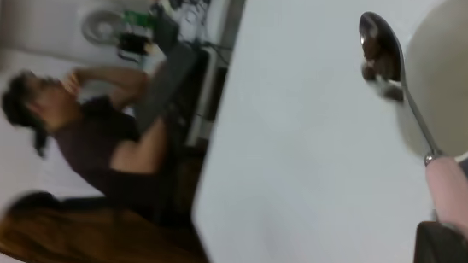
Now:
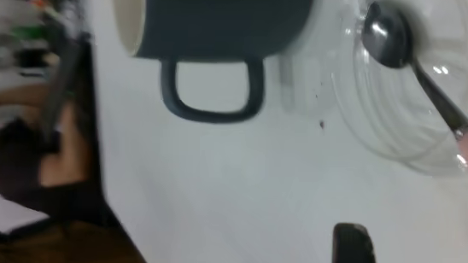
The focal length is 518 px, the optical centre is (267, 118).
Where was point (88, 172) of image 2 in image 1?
[159, 168]
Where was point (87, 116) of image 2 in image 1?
[183, 120]
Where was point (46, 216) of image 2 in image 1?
[101, 195]
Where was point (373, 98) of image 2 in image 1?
out of view
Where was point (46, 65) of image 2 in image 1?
[145, 53]
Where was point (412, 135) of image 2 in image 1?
out of view
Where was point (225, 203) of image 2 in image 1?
out of view
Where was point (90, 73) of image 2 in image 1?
[198, 81]
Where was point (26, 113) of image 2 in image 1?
[115, 93]
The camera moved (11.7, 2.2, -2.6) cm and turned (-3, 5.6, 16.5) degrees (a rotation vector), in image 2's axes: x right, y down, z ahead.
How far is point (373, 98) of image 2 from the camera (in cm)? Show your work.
Same point in image 1: out of view, so can't triangulate
Estimated depth ≈ 24.1 cm
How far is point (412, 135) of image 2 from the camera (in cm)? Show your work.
Same point in image 1: out of view, so can't triangulate
Estimated depth ≈ 22.2 cm
